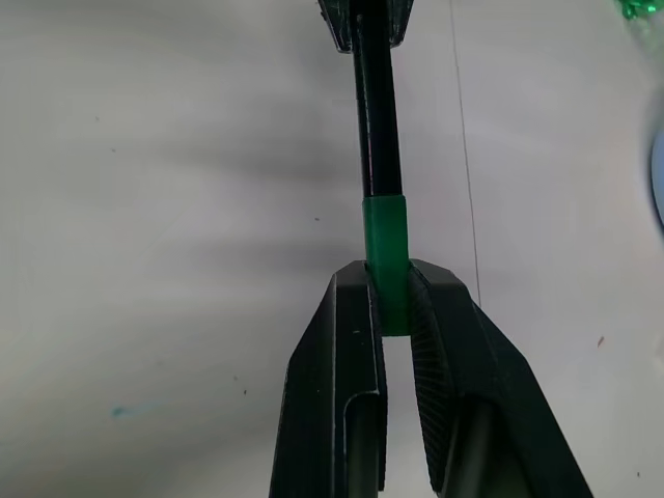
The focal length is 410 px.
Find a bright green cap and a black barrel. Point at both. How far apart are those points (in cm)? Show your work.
Bright green cap: at (385, 244), depth ~ 9.3 cm
Black barrel: at (376, 115), depth ~ 9.9 cm
Difference in the image plane ~ 3.1 cm
Depth difference = 9.9 - 9.3 = 0.6 cm
Total distance = sqrt(difference in the image plane**2 + depth difference**2) = sqrt(3.1**2 + 0.6**2) = 3.2 cm
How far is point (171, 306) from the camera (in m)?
0.174
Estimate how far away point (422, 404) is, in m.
0.077
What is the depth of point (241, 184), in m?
0.198
